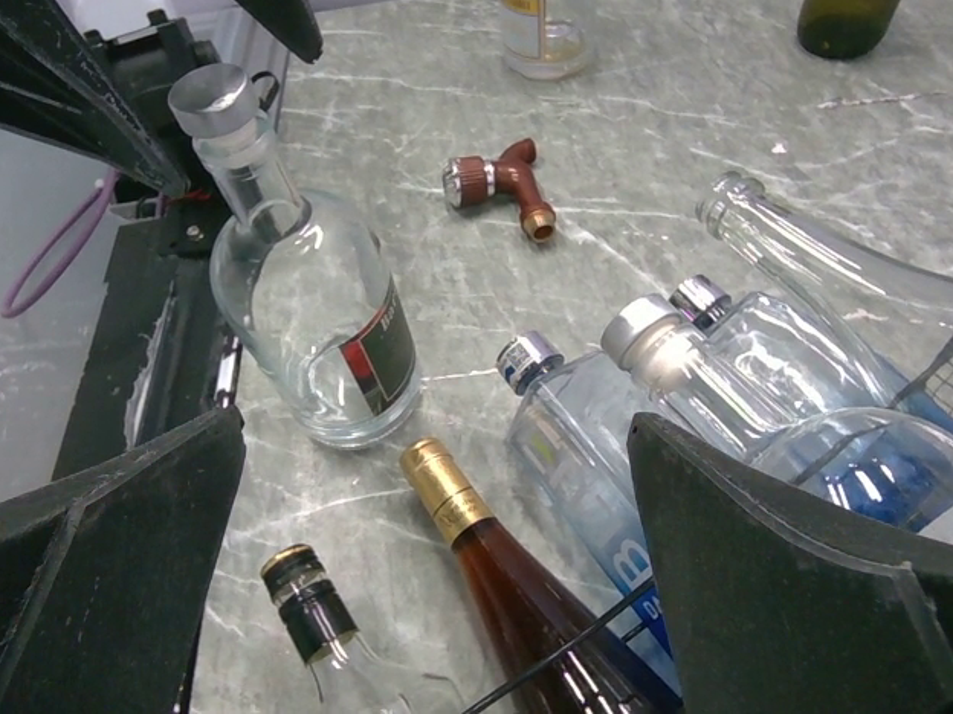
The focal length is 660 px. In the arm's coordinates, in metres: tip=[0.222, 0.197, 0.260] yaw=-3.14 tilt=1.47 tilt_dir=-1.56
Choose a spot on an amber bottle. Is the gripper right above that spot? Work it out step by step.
Amber bottle: pixel (596, 682)
Going straight down, the gripper lands at: (498, 625)
Offset right in the picture ≈ 0.043 m
Offset up in the picture ≈ -0.027 m
Picture right, in the arm's axes = (cos(yaw), sin(yaw)) = (cos(-3.14), sin(-3.14)) = (-1.000, -0.002)
Picture up, in the arm's axes = (-sin(yaw), cos(yaw)) = (0.002, -1.000)
Move = offset right × picture right + offset up × picture up = 0.043 × (-1.000, -0.002) + (-0.027) × (0.002, -1.000) = (-0.043, 0.027) m
New position = tip + move = (0.222, 0.197) + (-0.043, 0.027) = (0.179, 0.224) m
Distance to move = √((-0.043)² + 0.027²) = 0.051 m
Lined up (within 0.02 m)? 0.051 ≥ 0.02, so no
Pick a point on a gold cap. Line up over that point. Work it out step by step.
Gold cap: pixel (452, 501)
Going straight down, the gripper lands at: (498, 625)
Offset right in the picture ≈ -0.023 m
Offset up in the picture ≈ 0.063 m
Picture right, in the arm's axes = (cos(yaw), sin(yaw)) = (cos(-3.14), sin(-3.14)) = (-1.000, -0.002)
Picture up, in the arm's axes = (-sin(yaw), cos(yaw)) = (0.002, -1.000)
Move = offset right × picture right + offset up × picture up = -0.023 × (-1.000, -0.002) + 0.063 × (0.002, -1.000) = (0.023, -0.063) m
New position = tip + move = (0.222, 0.197) + (0.023, -0.063) = (0.245, 0.134) m
Distance to move = √(0.023² + (-0.063)²) = 0.067 m
Already lined up (within 0.02 m)? 0.067 ≥ 0.02, so no
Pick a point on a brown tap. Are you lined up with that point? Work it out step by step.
Brown tap: pixel (475, 176)
Going straight down, the gripper lands at: (498, 625)
Offset right in the picture ≈ -0.009 m
Offset up in the picture ≈ 0.334 m
Picture right, in the arm's axes = (cos(yaw), sin(yaw)) = (cos(-3.14), sin(-3.14)) = (-1.000, -0.002)
Picture up, in the arm's axes = (-sin(yaw), cos(yaw)) = (0.002, -1.000)
Move = offset right × picture right + offset up × picture up = -0.009 × (-1.000, -0.002) + 0.334 × (0.002, -1.000) = (0.010, -0.334) m
New position = tip + move = (0.222, 0.197) + (0.010, -0.334) = (0.232, -0.137) m
Distance to move = √(0.010² + (-0.334)²) = 0.334 m
Lined up (within 0.02 m)? 0.334 ≥ 0.02, so no
